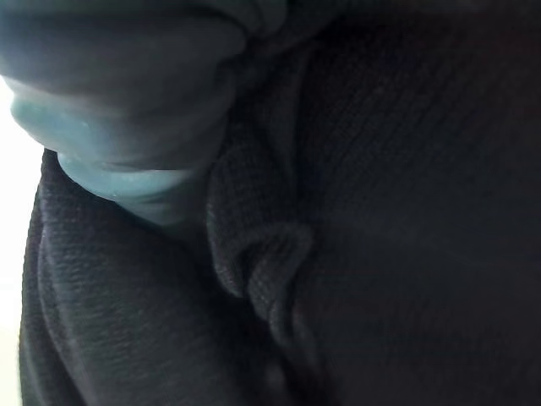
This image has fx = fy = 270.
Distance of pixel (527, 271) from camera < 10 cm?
yes

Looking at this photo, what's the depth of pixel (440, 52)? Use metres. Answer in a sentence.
The z-distance from the camera to pixel (440, 52) is 0.055 m.

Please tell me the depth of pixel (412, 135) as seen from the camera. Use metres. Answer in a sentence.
The camera sees pixel (412, 135) at a depth of 0.060 m.

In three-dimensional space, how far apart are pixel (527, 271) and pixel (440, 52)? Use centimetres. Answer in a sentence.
distance from pixel (527, 271) to pixel (440, 52) is roughly 5.2 cm

